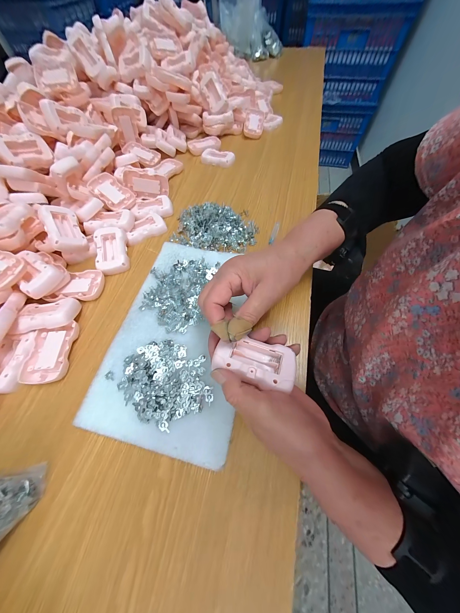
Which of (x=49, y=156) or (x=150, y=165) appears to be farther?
(x=150, y=165)

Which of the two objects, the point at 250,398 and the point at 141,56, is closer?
the point at 250,398

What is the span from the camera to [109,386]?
10.20 inches

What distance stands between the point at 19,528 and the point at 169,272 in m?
0.334

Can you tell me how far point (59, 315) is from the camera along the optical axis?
289 mm

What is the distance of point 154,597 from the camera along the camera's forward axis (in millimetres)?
180

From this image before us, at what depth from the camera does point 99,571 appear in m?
0.188

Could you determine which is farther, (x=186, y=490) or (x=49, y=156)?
(x=49, y=156)

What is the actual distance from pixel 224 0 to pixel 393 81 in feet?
4.710

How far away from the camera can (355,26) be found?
118.1 cm

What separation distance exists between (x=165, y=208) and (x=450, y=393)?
50.1cm

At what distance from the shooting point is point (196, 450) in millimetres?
224

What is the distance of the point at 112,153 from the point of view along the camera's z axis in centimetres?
42.8

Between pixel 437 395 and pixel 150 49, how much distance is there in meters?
0.918

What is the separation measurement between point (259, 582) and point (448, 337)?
0.285 metres

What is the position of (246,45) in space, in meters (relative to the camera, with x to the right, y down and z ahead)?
(0.082, -1.299, 1.008)

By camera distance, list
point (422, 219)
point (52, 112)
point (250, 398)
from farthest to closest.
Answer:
point (52, 112) → point (422, 219) → point (250, 398)

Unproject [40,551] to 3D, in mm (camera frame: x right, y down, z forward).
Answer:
(-183, 237, 196)

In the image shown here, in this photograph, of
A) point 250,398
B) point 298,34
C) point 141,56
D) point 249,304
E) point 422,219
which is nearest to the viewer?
point 250,398

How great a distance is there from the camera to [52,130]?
0.423 meters

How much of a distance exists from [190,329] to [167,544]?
220mm

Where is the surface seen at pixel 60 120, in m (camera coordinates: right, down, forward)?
(-0.358, -0.393, 0.427)

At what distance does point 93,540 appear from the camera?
0.647 ft
